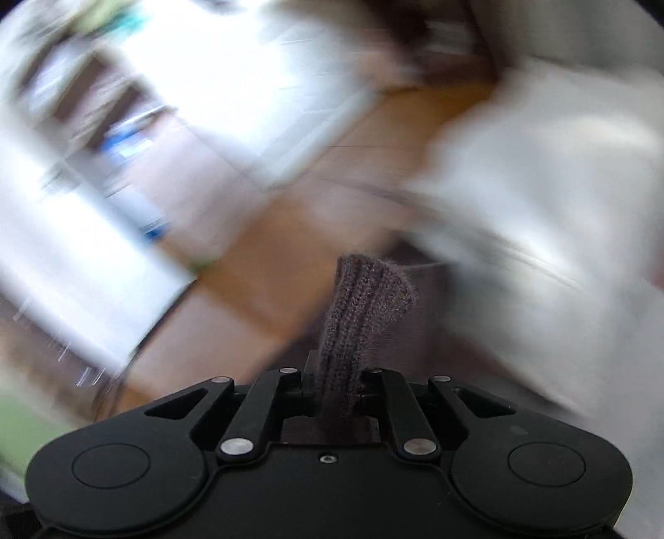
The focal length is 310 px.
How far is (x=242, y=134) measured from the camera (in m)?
1.249

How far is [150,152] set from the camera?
3.851 ft

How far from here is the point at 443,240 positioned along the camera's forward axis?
30.6 centimetres

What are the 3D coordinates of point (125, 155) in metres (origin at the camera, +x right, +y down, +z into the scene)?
(-1.018, -0.702, 1.238)

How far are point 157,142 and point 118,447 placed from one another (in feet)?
4.967

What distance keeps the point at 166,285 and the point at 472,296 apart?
167.9 cm

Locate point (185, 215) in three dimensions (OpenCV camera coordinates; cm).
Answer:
(-66.7, -36.8, 135.1)

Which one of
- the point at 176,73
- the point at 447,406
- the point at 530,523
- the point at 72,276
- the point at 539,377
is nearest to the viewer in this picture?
the point at 530,523

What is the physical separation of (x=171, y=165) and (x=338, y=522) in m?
1.521

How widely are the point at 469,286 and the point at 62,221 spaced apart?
1.955 metres

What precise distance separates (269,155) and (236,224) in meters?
0.359

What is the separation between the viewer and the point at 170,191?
128.3cm

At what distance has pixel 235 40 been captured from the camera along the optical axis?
1.031m

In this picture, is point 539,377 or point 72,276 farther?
point 72,276

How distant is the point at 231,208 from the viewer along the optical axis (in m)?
1.380

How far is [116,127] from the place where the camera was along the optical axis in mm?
1166

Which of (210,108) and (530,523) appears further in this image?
(210,108)

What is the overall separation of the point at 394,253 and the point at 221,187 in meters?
1.203

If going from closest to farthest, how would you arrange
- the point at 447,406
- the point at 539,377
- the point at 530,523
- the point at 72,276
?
the point at 530,523 < the point at 447,406 < the point at 539,377 < the point at 72,276

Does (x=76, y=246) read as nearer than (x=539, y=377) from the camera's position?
No

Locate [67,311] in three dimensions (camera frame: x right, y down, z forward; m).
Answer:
(-1.681, 0.115, 1.520)

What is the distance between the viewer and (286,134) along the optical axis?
4.217ft

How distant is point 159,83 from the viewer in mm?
1050
